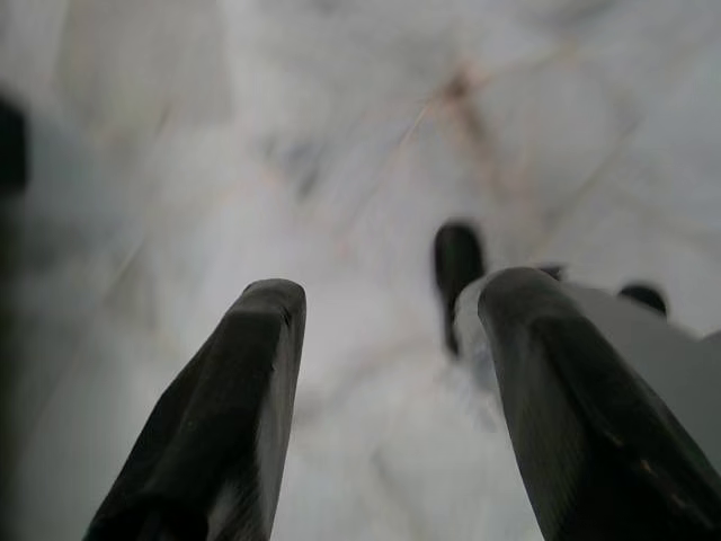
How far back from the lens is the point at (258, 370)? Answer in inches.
2.5 inches
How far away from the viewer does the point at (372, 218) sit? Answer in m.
0.664 metres
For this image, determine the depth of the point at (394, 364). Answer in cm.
69.2 centimetres
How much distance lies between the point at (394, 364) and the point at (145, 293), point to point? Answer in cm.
45.7 centimetres
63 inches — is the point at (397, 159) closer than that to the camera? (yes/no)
Yes
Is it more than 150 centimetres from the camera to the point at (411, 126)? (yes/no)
No
